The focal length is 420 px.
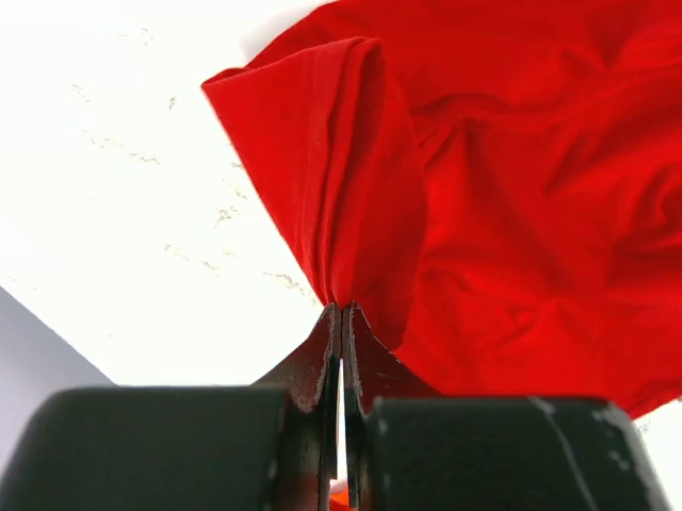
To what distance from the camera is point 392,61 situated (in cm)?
21.3

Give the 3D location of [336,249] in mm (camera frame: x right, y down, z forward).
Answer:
(-4, -3, 146)

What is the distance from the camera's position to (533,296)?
9.84 inches

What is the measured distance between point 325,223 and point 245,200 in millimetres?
156

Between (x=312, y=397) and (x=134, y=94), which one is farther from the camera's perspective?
(x=134, y=94)

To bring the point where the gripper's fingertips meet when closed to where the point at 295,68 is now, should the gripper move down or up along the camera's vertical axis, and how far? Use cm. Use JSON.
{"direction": "up", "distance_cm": 9.2}

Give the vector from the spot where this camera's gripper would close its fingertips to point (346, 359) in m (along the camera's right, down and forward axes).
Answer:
(0.002, 0.004, -0.055)

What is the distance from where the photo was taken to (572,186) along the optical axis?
0.724ft

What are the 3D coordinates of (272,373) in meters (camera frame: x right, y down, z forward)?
(-0.015, 0.023, 0.084)

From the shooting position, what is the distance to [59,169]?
1.047 ft

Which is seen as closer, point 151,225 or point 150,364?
point 151,225

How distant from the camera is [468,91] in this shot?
210 millimetres

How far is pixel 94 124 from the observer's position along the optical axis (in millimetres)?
292

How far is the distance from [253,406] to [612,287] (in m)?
0.254

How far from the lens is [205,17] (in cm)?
24.0

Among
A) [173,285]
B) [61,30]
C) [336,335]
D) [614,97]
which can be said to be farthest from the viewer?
[173,285]

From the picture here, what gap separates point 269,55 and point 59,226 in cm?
24.6

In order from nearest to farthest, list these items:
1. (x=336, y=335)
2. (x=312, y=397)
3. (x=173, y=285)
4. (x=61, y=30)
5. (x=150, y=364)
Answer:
(x=312, y=397), (x=336, y=335), (x=61, y=30), (x=173, y=285), (x=150, y=364)

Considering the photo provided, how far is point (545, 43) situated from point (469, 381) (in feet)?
0.685

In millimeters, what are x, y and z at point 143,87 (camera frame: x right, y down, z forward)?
(-133, -111, 270)

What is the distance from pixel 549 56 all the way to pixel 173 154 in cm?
23.6

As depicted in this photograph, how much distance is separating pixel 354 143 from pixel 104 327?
1.149 ft

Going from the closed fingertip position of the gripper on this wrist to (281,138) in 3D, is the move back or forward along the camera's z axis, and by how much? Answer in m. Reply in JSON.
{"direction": "forward", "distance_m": 0.026}

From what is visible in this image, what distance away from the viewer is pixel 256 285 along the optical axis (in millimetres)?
321

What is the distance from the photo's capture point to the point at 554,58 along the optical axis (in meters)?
0.196

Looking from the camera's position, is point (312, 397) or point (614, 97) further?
point (614, 97)

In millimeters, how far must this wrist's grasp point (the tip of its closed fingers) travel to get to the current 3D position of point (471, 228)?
125
